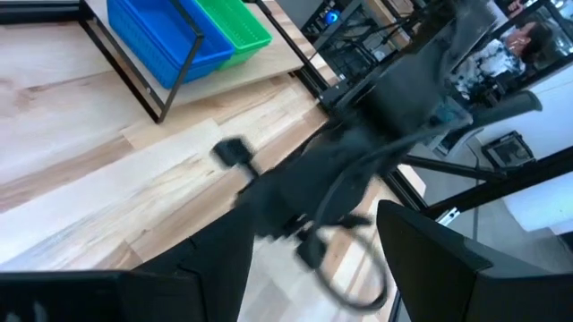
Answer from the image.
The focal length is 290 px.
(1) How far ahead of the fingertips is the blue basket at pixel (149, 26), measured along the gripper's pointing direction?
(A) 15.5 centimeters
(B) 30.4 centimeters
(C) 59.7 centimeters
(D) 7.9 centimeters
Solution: (B)
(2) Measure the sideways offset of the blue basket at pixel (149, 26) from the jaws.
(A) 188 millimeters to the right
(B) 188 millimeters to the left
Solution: (B)
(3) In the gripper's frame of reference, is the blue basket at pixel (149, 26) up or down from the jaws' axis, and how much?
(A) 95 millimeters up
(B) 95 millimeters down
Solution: (A)
